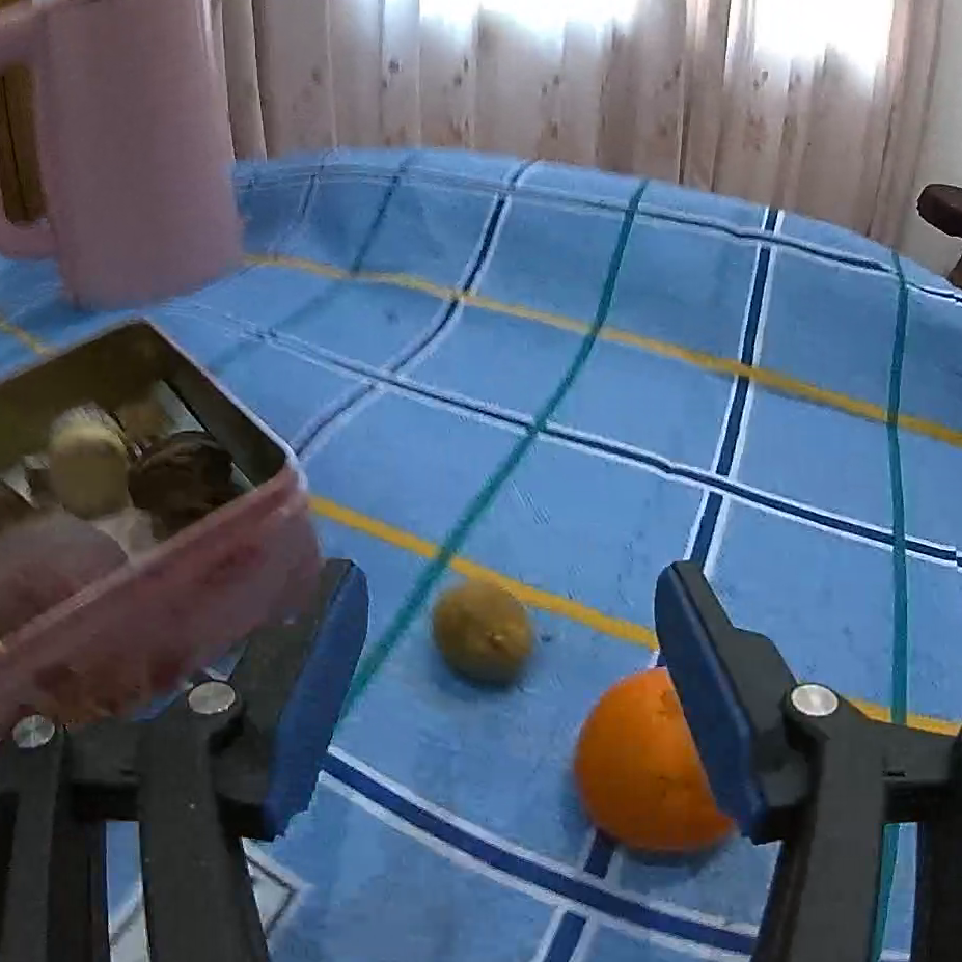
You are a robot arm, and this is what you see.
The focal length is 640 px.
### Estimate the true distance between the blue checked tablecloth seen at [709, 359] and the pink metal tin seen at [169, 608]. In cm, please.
~25.3 centimeters.

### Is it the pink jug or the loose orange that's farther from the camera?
The pink jug.

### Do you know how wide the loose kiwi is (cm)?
~3.0 centimeters.

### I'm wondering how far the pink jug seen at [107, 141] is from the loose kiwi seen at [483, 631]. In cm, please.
~35.5 centimeters.

